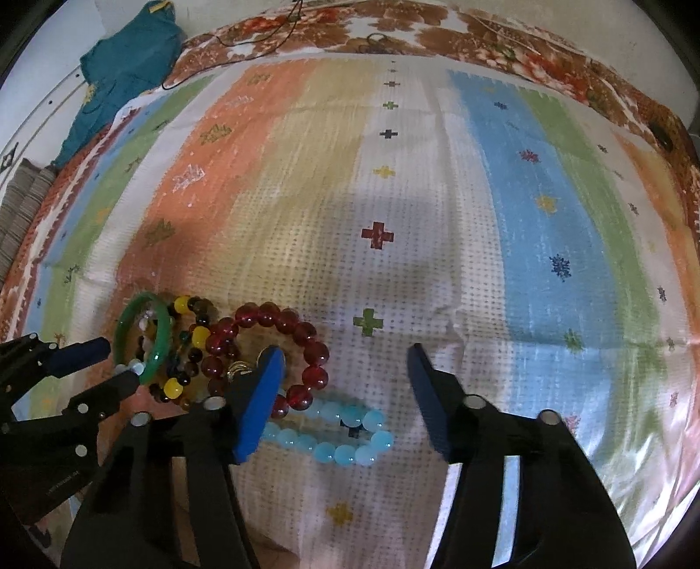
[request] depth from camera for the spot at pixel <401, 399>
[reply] The depth is 13.1 cm.
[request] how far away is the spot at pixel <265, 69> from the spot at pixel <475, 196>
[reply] Roughly 37.9 cm.
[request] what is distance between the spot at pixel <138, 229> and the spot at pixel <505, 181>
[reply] I'd say 33.8 cm.
